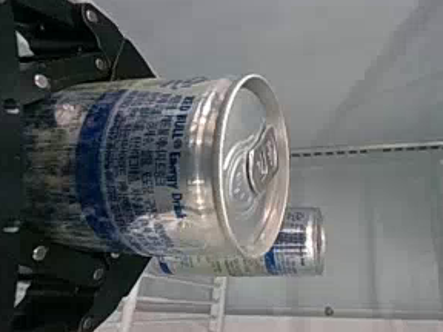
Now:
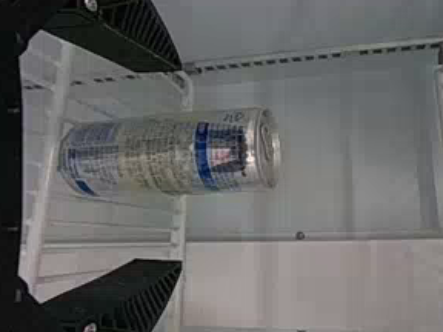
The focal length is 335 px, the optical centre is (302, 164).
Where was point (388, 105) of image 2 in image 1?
[408, 193]
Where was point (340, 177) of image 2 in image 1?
[366, 257]
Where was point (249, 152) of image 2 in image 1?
[308, 245]
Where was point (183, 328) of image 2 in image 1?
out of view
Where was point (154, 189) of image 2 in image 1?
[224, 273]
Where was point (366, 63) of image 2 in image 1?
[388, 159]
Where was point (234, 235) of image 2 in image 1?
[267, 309]
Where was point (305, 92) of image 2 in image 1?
[334, 180]
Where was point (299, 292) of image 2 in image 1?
out of view
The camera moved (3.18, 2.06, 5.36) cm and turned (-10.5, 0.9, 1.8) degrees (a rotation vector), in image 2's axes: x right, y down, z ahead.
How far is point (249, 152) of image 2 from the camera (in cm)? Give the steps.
In image 1: (308, 245)
Lens distortion: small
Without the rotation = (308, 245) rotated by (10.5, -0.9, -1.8) degrees = (304, 182)
Disparity in x = 304 - 249 = 55 px
Pixels from centre = 304 - 302 = 2 px
Depth = (focal length * move right - pixels from centre * move ahead) / disparity = (335 * 3.18 - 2 * 5.36) / 55 = (1065.3 - 10.72) / 55 = 1054.58 / 55 = 19.2 cm
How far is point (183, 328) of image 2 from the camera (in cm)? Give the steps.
In image 1: out of view, so can't triangulate
Estimated depth ≈ 33.7 cm
